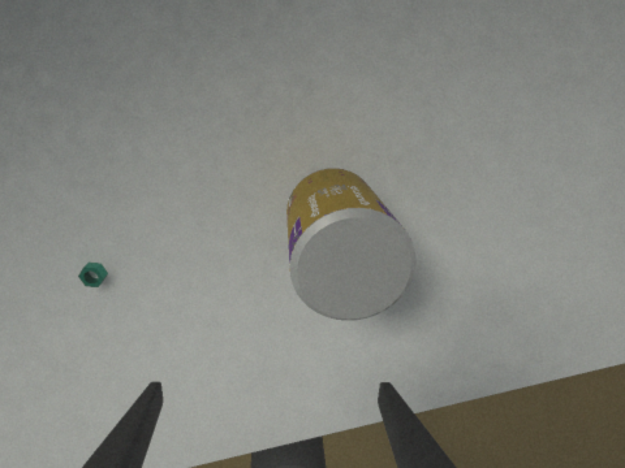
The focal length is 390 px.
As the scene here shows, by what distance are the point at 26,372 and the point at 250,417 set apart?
0.232m

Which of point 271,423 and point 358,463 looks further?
point 358,463

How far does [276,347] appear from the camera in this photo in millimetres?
378

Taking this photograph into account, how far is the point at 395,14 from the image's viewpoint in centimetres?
27.8

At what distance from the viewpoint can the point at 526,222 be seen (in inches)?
13.71

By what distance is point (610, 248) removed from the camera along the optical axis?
1.196 feet

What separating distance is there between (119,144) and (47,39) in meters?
0.084

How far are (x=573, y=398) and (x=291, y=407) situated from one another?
173.8cm

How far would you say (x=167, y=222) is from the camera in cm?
32.0

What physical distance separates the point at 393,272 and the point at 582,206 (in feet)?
0.717

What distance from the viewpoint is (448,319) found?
380 millimetres

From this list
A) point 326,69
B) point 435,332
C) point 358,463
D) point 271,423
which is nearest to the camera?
point 326,69

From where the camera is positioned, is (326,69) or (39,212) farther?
(39,212)

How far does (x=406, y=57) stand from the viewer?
289mm

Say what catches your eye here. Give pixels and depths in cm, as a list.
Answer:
- can [345, 247]: 22.1 cm
- nut [89, 278]: 32.8 cm

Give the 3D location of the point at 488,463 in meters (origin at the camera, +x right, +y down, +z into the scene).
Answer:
(0.775, 1.021, 1.796)

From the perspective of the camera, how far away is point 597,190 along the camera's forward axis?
34.2 centimetres

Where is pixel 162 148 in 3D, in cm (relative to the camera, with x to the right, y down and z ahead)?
(-12.0, -6.8, 29.7)
